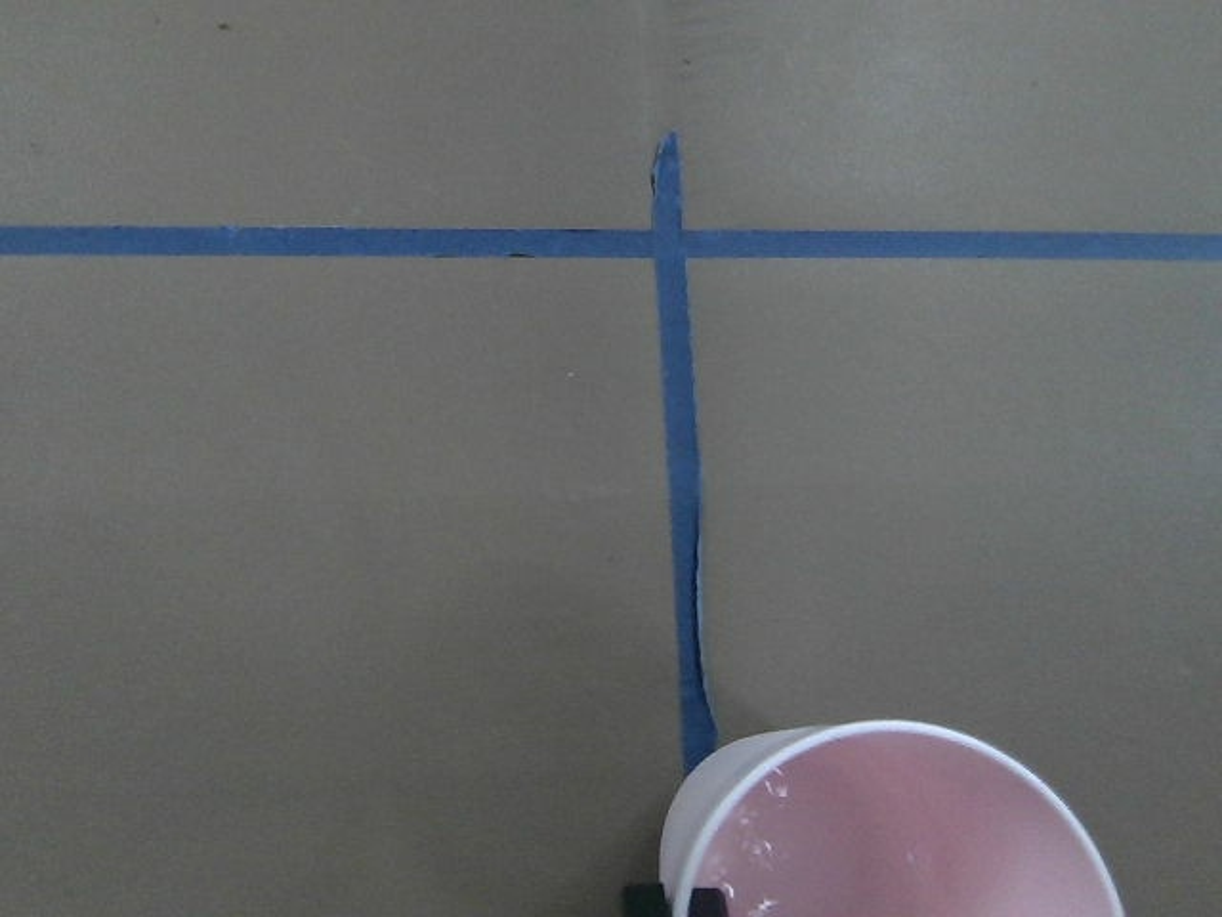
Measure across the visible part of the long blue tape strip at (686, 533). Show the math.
True size ≈ 20.5 cm
Opposite edges: (664, 138), (700, 758)
Size in pixels = sqrt((700 - 664)^2 + (758 - 138)^2) = 621 px
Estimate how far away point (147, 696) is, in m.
0.251
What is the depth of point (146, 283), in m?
0.283
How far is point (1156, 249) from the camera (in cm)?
31.4
